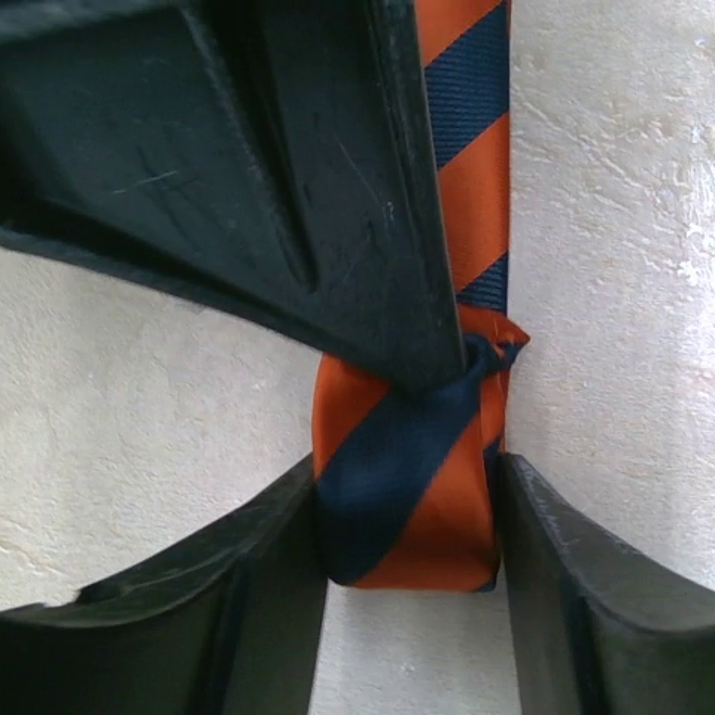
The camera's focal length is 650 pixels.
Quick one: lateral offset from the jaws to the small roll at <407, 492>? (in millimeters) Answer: left 1 millimetre
